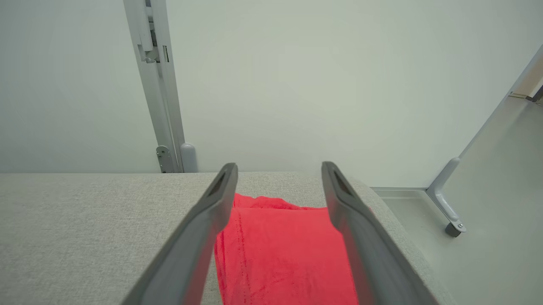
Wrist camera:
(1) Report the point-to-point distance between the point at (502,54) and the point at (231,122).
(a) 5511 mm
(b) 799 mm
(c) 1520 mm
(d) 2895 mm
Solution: b
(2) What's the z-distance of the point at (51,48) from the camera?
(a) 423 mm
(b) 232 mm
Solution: a
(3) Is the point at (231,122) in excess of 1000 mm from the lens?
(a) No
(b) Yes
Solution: a
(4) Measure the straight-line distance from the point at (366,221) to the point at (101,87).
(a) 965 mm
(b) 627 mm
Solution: b
